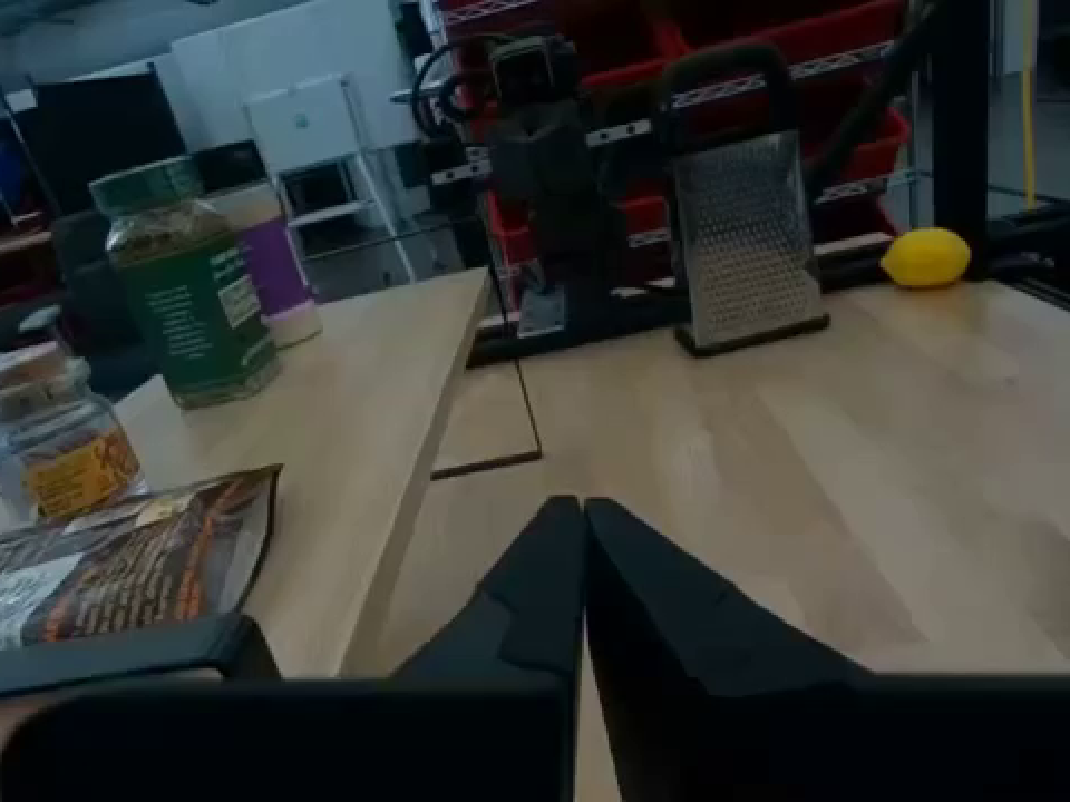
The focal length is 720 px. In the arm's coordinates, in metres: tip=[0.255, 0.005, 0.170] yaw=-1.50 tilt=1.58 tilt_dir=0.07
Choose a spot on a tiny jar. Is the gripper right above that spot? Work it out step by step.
Tiny jar: at (56, 457)
Where the gripper would land: below the image
Error right in the image ≈ -0.168 m
Error up in the image ≈ 0.117 m
Image right, in the arm's axes = (cos(yaw), sin(yaw)) = (cos(-1.50), sin(-1.50)) = (0.071, -0.997)
Image up, in the arm's axes = (-sin(yaw), cos(yaw)) = (0.997, 0.071)
Move = error right · image right + error up · image up = -0.168 · (0.071, -0.997) + 0.117 · (0.997, 0.071) = (0.105, 0.176) m
New position = tip + move = (0.255, 0.005) + (0.105, 0.176) = (0.360, 0.181) m
Distance to move = √(0.105² + 0.176²) = 0.205 m
Lined up (within 0.02 m)? 0.205 ≥ 0.02, so no
